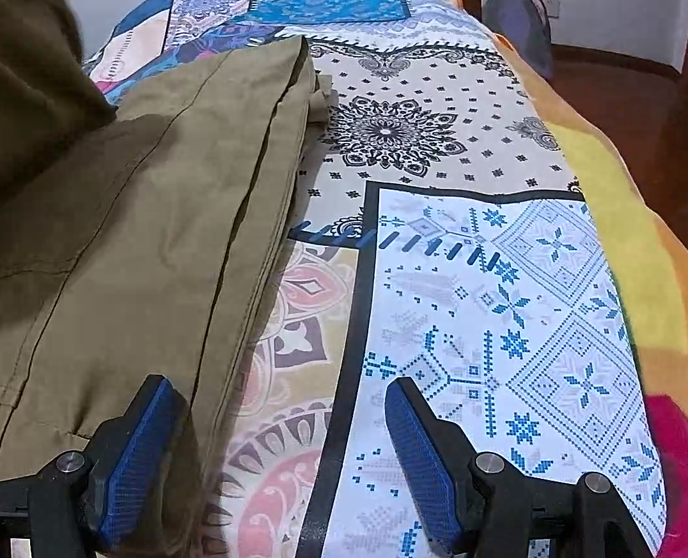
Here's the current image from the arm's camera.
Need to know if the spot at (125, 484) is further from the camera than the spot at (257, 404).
No
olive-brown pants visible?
Yes
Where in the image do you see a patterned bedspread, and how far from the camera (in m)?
(513, 274), 0.18 m
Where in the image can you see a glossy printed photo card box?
Glossy printed photo card box not found
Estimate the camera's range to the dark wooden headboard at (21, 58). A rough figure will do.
No dark wooden headboard visible
